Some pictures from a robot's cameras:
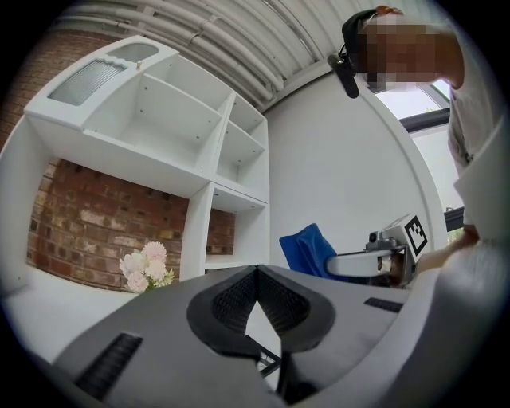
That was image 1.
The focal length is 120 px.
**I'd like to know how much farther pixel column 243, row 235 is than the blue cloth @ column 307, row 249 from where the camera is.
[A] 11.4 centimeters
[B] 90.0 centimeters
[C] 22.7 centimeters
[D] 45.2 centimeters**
D

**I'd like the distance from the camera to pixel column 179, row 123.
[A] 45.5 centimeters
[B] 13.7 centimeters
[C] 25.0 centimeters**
A

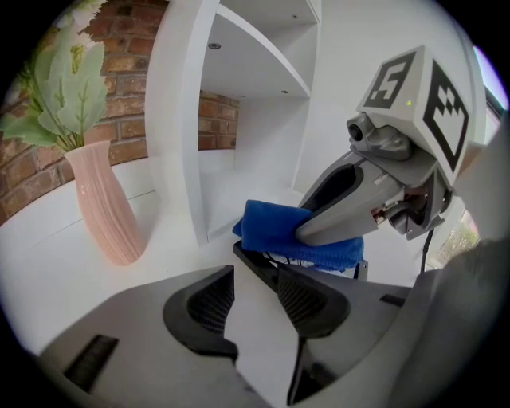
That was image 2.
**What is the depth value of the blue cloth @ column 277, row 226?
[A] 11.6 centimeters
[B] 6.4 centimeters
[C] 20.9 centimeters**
A

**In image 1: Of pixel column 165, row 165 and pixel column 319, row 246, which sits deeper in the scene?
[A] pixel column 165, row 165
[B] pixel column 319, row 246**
A

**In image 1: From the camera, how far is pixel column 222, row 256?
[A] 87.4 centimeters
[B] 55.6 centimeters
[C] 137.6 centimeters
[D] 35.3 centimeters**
B

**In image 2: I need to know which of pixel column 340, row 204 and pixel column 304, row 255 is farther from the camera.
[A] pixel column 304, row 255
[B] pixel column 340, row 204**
A

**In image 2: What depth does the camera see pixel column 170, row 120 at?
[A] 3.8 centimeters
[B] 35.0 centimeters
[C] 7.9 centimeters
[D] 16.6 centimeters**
C

